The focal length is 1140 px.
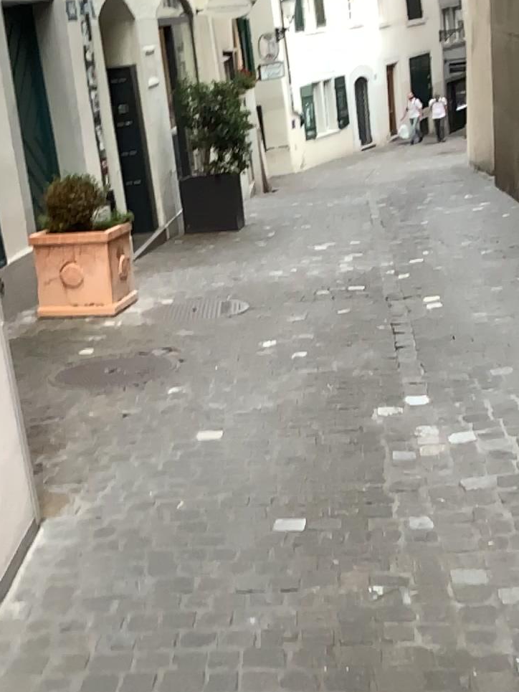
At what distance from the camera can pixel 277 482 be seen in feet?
13.3

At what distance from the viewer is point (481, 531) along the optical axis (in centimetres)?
352

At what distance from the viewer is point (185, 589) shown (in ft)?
10.7

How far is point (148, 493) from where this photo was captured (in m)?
4.05

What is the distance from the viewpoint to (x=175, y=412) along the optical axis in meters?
4.96

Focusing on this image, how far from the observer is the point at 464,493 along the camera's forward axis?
12.6ft

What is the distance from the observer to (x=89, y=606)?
321 cm
